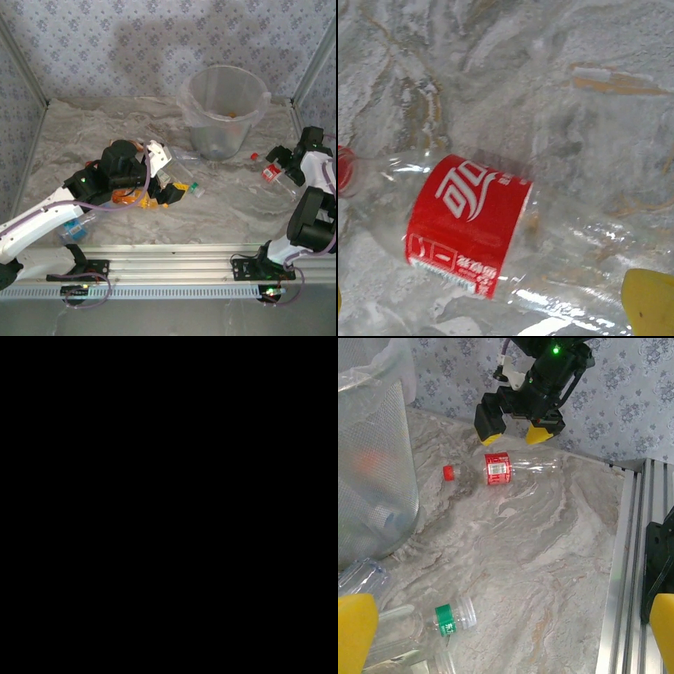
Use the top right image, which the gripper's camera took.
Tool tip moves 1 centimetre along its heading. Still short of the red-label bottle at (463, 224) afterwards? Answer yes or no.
yes
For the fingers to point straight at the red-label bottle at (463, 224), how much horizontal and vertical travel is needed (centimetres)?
0.7 left, then 0.1 up
